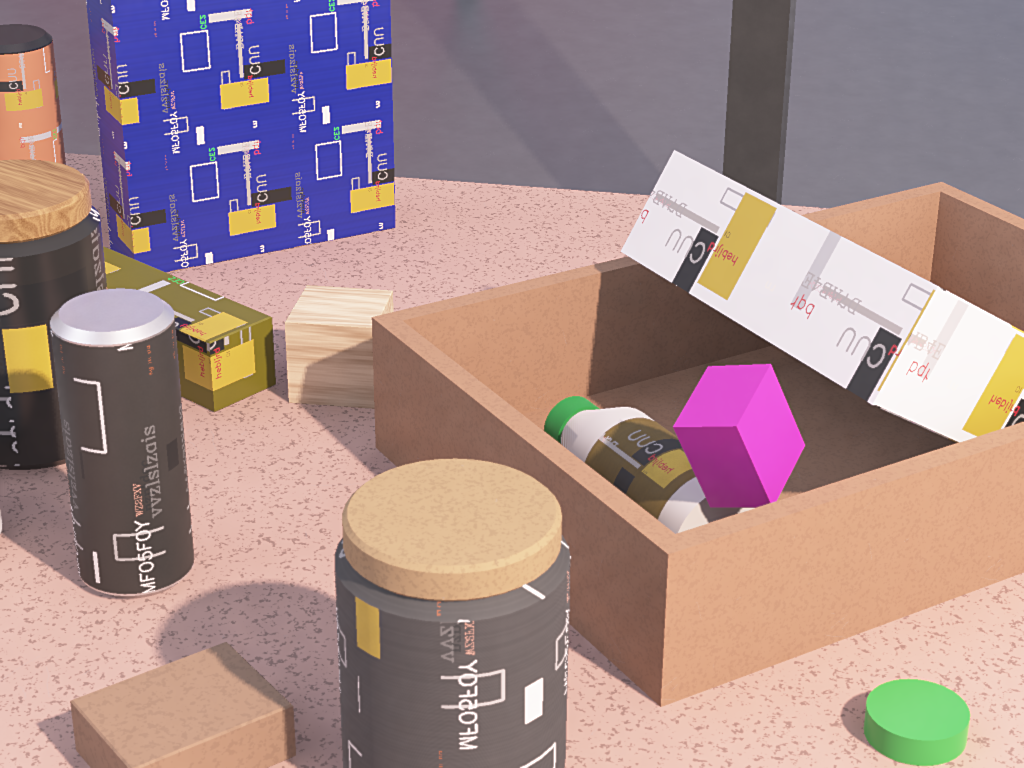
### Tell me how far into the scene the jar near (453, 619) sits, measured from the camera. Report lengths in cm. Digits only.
67.7

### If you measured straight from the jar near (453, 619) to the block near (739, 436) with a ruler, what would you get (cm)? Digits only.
18.4

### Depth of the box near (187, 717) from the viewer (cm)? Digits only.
74.7

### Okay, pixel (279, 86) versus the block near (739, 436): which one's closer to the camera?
block near (739, 436)

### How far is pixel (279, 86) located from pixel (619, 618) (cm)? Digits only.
50.4

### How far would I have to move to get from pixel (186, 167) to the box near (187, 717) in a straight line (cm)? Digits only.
50.7

